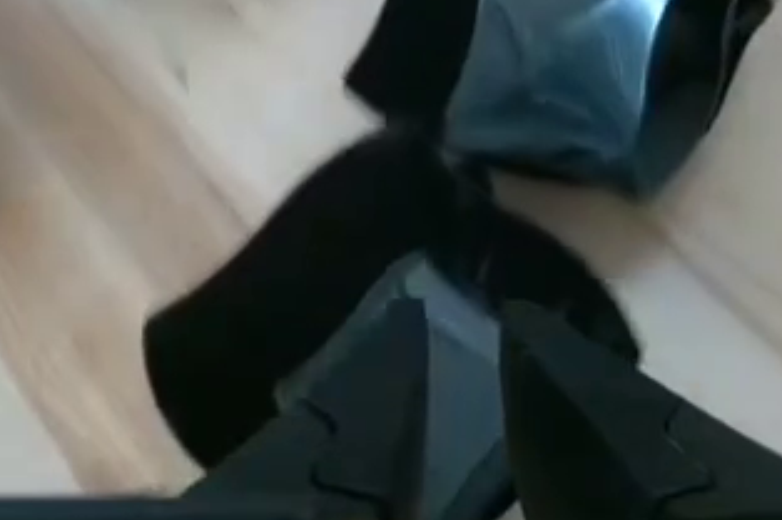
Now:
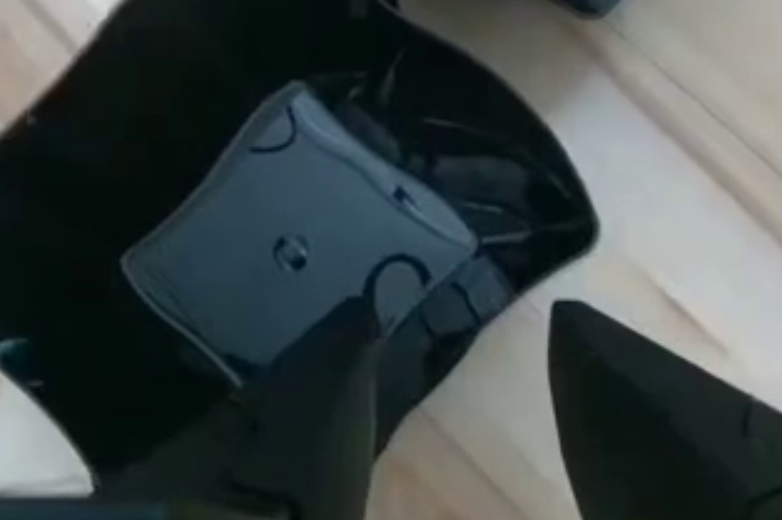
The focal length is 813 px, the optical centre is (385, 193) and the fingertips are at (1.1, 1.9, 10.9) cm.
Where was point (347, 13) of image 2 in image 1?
[455, 204]
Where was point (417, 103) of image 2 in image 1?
[508, 265]
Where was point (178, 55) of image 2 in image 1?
[334, 233]
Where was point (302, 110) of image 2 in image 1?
[422, 271]
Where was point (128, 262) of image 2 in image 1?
[279, 393]
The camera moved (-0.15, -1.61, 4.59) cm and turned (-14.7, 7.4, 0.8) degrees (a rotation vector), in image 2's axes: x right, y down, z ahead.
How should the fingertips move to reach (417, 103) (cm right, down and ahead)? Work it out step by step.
Match in image 1: (508, 265)
Lens distortion: small
With the camera's turn undone = (508, 265) rotated by (14.7, -7.4, -0.8) degrees = (402, 54)
Shift in y = 54 - 103 = -49 px
Pixels from centre = 54 - 193 = -139 px
Depth = (focal length * move down - pixels from centre * move ahead) / shift = (813 * (-1.61) - (-139) * 4.59) / (-49) = (-1308.93 - (-638.01)) / (-49) = -670.92 / (-49) = 13.7 cm
Right of the camera = (x - centre x) * depth / focal length = (417 - 385) * 13.7 / 813 = 0.5 cm
Down from the camera = (y - centre y) * depth / focal length = (103 - 193) * 13.7 / 813 = -1.5 cm
Offset = (right, down, depth) - fingertips = (0.5, -1.5, 13.7) - (1.1, 1.9, 10.9) = (-0.6, -3.4, 2.8) cm
Is that point where the fingertips would close? no
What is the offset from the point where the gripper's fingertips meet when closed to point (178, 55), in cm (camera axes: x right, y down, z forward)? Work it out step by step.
Match in image 1: (334, 233)
Lens distortion: small
With the camera's turn undone = (334, 233) rotated by (14.7, -7.4, -0.8) degrees = (223, 22)
Shift in x = 223 - 178 = 45 px
Pixels from centre = 223 - 385 = -162 px
Depth = (focal length * move right - pixels from centre * move ahead) / shift = (813 * (-0.15) - (-162) * 4.59) / 45 = (-121.95 - (-743.58)) / 45 = 621.63 / 45 = 13.8 cm
Right of the camera = (x - centre x) * depth / focal length = (178 - 385) * 13.8 / 813 = -3.5 cm
Down from the camera = (y - centre y) * depth / focal length = (55 - 193) * 13.8 / 813 = -2.3 cm
Offset = (right, down, depth) - fingertips = (-3.5, -2.3, 13.8) - (1.1, 1.9, 10.9) = (-4.6, -4.2, 2.9) cm
Is that point where the fingertips would close? no
